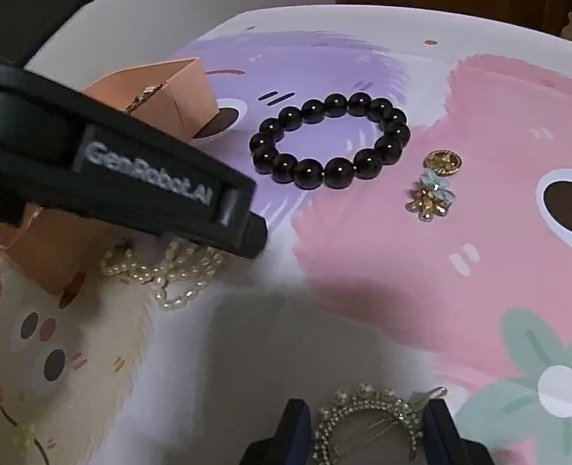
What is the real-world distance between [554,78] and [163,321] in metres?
0.336

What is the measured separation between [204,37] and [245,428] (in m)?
0.476

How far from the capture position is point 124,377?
0.152 meters

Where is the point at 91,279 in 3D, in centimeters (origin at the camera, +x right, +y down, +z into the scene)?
(-11.3, 2.1, 19.8)

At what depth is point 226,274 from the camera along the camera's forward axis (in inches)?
6.85

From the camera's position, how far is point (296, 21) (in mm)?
415

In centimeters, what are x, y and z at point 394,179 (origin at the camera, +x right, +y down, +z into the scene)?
(5.5, -2.9, 19.1)

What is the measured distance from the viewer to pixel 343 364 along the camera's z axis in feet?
0.434

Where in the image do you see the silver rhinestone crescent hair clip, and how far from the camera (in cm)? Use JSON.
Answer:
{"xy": [364, 430], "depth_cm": 11.4}

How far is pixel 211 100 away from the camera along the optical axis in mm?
273

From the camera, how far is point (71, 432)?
5.51 inches

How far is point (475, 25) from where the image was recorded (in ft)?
1.117

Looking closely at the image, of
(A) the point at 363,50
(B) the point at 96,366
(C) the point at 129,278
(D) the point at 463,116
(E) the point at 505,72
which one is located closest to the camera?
(B) the point at 96,366

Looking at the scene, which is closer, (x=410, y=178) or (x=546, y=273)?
(x=546, y=273)

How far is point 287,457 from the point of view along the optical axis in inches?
3.07

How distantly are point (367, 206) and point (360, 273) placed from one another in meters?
0.040

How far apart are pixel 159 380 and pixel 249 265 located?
0.212 feet

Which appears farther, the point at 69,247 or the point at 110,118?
the point at 69,247
